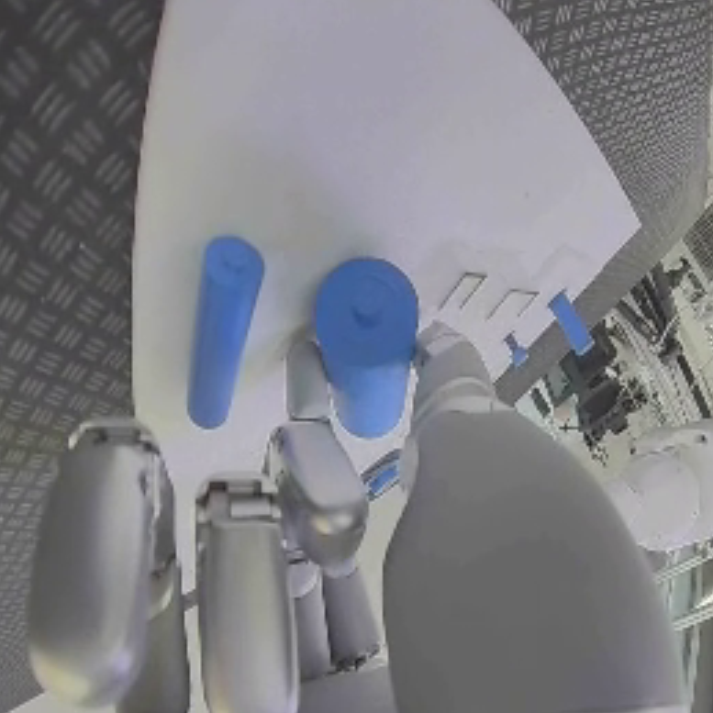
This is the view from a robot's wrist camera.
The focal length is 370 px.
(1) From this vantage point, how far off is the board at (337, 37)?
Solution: 7.4 cm
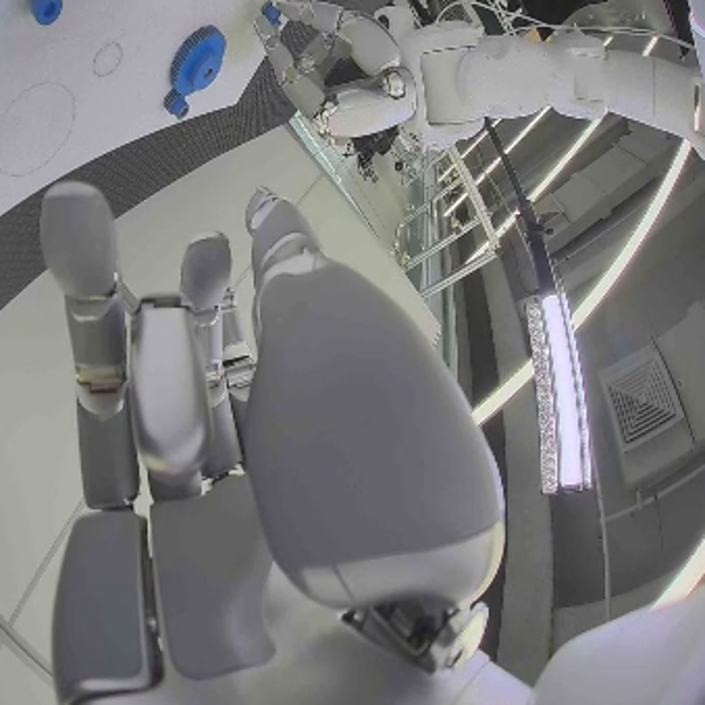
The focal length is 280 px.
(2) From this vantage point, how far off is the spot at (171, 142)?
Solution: 25.9 cm
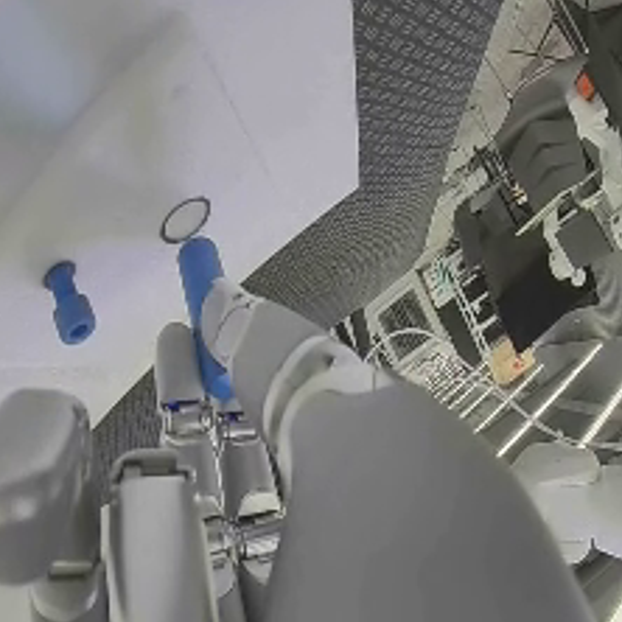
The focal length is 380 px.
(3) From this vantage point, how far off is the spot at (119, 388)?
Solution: 23.7 cm
